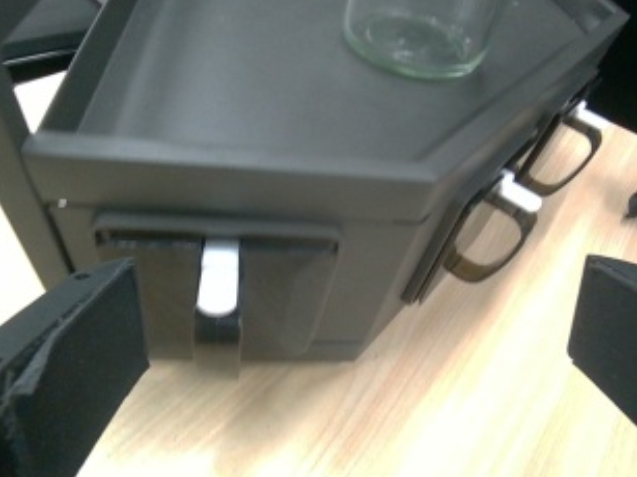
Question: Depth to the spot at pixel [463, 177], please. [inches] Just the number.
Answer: 6.8

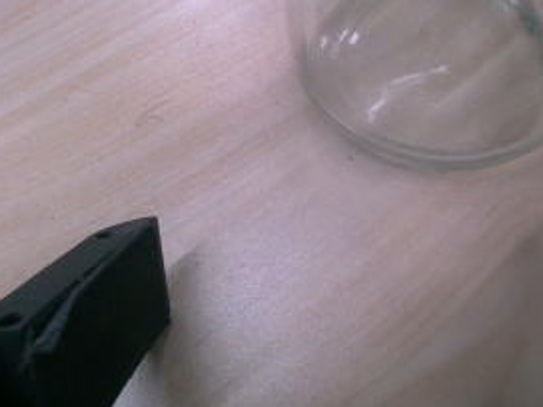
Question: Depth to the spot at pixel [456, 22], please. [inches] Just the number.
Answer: 5.0

